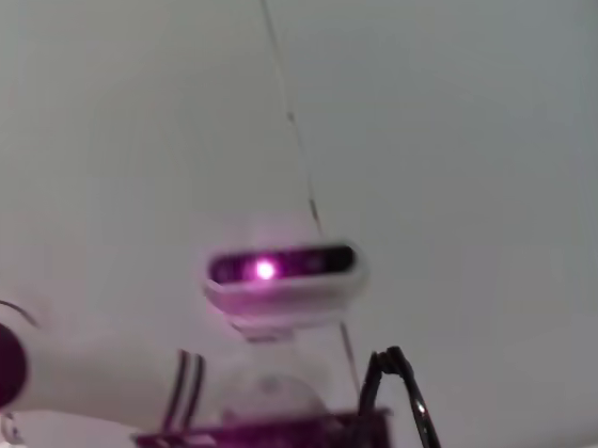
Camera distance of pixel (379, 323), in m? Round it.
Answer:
Pixel (379, 323) sits about 0.73 metres away.
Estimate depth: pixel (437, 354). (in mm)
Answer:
The depth is 732 millimetres.
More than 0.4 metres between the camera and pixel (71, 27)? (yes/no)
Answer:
Yes
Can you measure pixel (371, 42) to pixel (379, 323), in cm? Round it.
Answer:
roughly 32 centimetres
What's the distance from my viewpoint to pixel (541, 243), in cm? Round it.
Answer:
It's about 74 centimetres away.
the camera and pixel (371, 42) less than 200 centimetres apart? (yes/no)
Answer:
Yes
